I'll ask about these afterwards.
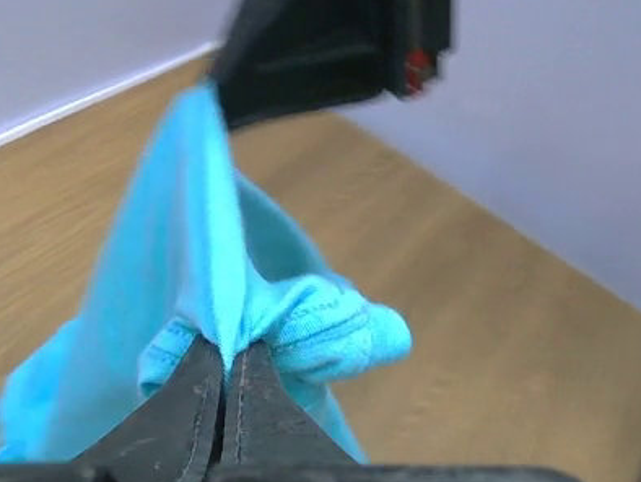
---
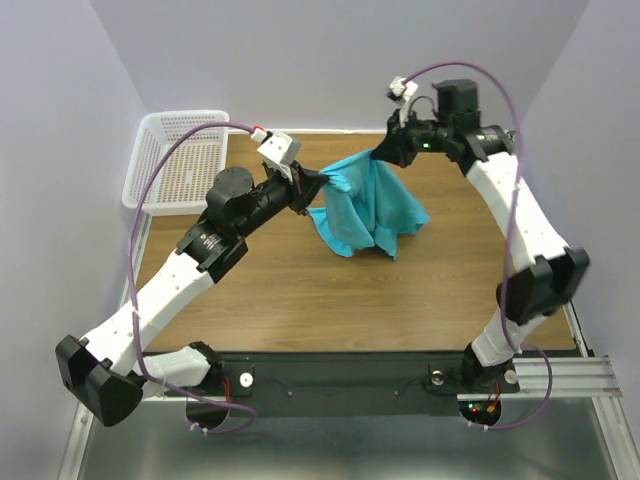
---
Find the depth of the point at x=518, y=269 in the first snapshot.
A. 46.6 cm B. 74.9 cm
B.

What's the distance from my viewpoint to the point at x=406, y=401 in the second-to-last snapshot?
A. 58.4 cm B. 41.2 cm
A.

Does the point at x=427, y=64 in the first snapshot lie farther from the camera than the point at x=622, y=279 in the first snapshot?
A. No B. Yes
A.

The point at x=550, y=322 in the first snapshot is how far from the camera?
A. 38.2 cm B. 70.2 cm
B.

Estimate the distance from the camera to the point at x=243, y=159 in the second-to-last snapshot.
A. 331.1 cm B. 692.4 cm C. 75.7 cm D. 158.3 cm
C.

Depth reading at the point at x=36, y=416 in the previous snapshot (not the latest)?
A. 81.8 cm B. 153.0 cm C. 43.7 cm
C.

